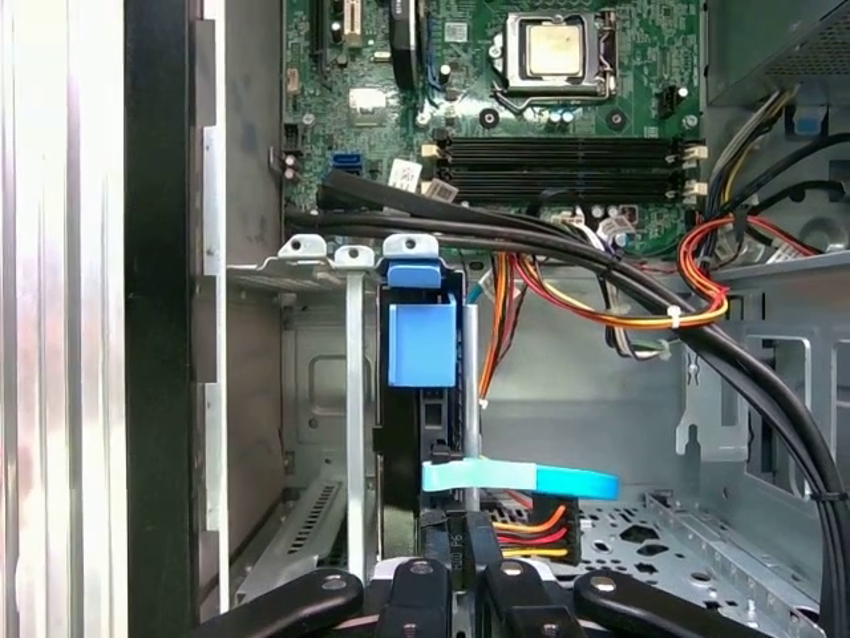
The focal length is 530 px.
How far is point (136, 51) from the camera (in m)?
0.148
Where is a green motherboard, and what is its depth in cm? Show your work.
Pixel: (347, 105)
Edges: (284, 103), (699, 103)
Apparent size = 699 − 284 = 415 px
Real size ≈ 24.5 cm
Depth = focal length × real size / apparent size = 530 × 24.5 / 415 = 31.3 cm
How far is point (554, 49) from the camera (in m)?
0.303
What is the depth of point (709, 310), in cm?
22.8
